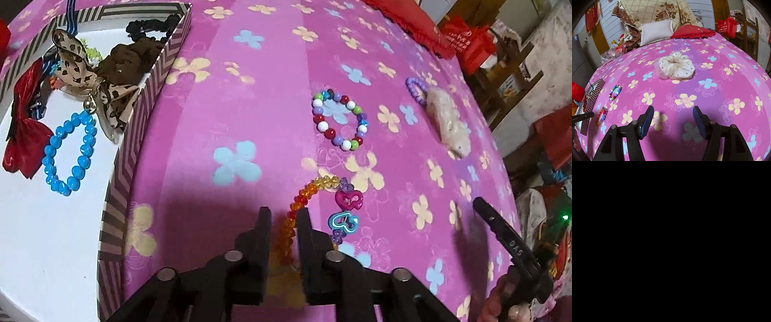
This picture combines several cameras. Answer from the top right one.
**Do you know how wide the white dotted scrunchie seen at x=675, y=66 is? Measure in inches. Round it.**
roughly 4 inches

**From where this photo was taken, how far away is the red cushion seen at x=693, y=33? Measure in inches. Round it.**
roughly 18 inches

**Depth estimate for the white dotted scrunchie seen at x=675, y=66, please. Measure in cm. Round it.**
roughly 20 centimetres

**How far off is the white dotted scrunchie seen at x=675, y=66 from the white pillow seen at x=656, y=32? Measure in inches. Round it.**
roughly 30 inches

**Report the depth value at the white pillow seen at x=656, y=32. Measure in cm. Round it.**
roughly 69 centimetres

